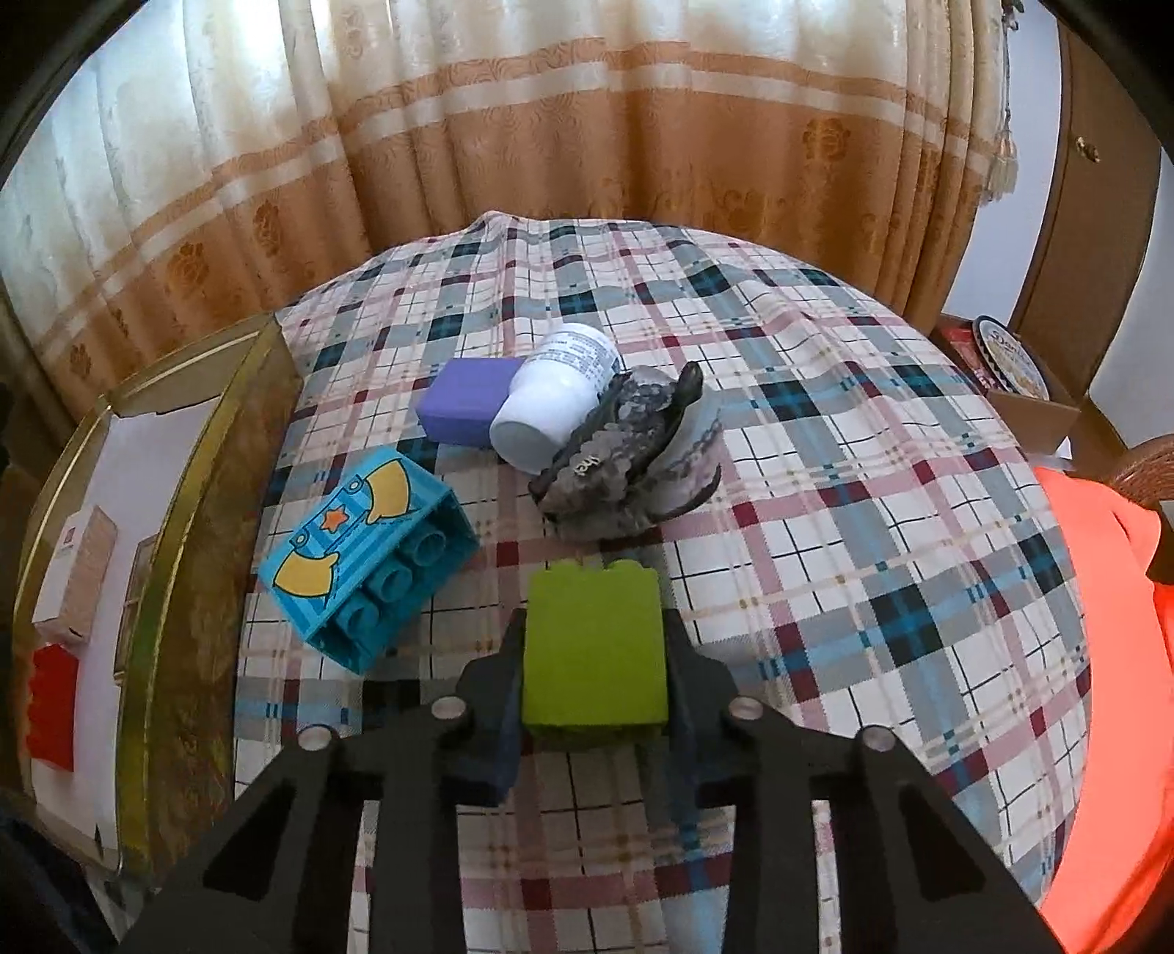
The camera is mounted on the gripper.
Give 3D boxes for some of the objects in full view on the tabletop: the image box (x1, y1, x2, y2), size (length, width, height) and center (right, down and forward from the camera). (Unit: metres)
blue toy block: [259, 448, 479, 674], [0.062, 0.039, 0.031], [-0.069, 0.027, 0.131] m
gray scrunchie: [529, 362, 721, 541], [0.064, 0.047, 0.039], [0.018, -0.006, 0.142] m

